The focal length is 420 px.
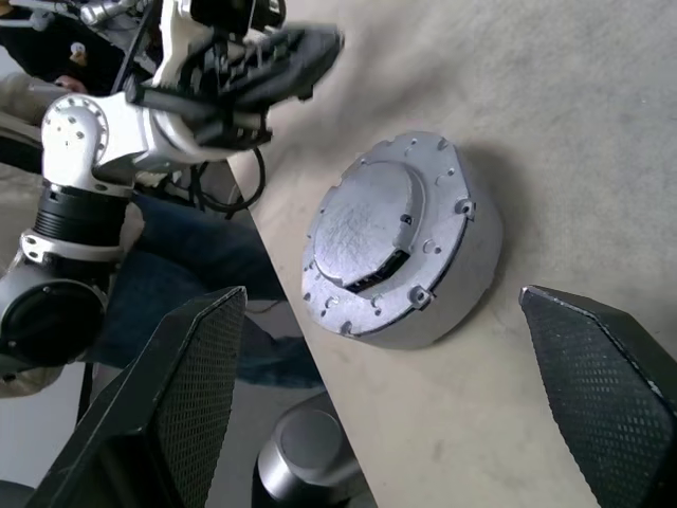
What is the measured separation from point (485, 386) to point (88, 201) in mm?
267

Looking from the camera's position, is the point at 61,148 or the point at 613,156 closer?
the point at 613,156

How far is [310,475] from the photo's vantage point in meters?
0.357

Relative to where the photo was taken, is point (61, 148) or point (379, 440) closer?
point (379, 440)

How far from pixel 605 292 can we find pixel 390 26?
214mm

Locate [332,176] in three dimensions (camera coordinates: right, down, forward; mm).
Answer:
(0, -49, 265)

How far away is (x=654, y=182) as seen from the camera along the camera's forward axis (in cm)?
13.1

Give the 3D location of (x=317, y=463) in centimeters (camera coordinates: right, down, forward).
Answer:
(-1.3, 18.4, 36.5)

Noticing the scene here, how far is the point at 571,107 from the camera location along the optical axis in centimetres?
15.9

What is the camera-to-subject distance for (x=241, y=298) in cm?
9.9

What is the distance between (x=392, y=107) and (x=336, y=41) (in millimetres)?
64

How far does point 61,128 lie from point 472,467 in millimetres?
289

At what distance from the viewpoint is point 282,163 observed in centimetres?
32.0

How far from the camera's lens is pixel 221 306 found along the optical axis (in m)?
0.085

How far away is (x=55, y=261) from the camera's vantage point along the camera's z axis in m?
0.281

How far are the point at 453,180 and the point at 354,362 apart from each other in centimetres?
9.7

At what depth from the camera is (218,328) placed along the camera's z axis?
0.082 metres

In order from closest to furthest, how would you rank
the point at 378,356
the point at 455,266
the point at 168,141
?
the point at 455,266 < the point at 378,356 < the point at 168,141

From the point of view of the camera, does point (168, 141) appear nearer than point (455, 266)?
No

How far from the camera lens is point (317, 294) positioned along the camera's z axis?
18.2 cm

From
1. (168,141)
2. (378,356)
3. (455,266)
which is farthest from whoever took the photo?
(168,141)

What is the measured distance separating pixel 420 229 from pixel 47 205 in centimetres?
25.4

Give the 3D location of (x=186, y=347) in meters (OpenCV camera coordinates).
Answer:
(-0.024, 0.015, 0.069)
